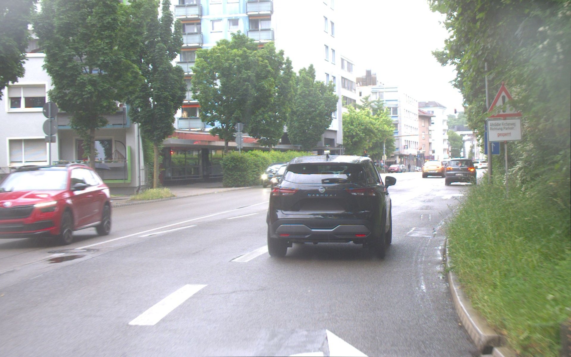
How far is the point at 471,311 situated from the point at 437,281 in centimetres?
308

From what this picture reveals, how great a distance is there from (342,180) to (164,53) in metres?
34.8

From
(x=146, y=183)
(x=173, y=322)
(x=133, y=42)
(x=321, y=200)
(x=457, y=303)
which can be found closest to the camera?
(x=173, y=322)

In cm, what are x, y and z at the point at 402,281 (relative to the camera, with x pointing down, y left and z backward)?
(133, -149, -1280)

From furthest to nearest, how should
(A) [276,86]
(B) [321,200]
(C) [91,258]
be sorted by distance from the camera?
(A) [276,86] > (C) [91,258] > (B) [321,200]

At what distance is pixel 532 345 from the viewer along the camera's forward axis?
7063 mm

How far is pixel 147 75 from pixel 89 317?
32.5 metres

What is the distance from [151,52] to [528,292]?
42.6 meters

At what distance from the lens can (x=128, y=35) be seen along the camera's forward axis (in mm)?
42068

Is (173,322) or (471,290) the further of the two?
(471,290)

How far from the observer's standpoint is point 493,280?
33.4 ft

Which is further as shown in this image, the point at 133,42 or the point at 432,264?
the point at 133,42

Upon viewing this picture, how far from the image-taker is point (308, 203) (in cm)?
1452

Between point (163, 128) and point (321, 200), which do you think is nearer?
point (321, 200)

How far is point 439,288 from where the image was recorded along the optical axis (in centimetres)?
1194

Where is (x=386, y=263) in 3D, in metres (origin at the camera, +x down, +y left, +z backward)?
(1.27, -1.49, -14.78)

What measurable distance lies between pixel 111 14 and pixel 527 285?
33169mm

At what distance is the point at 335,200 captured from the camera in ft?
48.4

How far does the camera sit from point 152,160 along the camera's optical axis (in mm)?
56797

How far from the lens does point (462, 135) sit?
22637mm

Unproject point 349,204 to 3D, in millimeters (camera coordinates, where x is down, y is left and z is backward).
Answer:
(423, -951, -14778)

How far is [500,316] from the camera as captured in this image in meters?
8.40

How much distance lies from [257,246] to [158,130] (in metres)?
32.0
